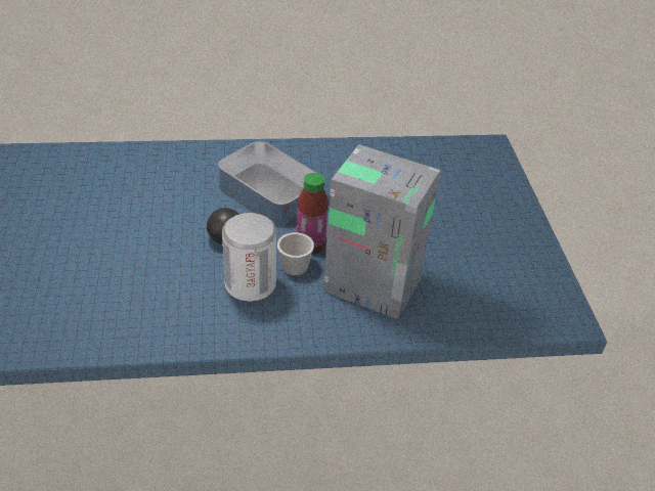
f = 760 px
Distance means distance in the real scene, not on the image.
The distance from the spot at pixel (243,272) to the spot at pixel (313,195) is 16cm.
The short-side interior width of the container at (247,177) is 10cm.
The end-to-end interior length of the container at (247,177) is 15cm.
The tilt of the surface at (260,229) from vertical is 90°.
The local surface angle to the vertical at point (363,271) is 0°.
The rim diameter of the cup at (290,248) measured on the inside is 5cm.
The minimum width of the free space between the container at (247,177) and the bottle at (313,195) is 3cm.
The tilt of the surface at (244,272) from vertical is 0°.
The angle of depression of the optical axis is 42°.
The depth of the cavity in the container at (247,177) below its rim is 4cm.
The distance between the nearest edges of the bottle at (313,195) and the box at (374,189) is 4cm.
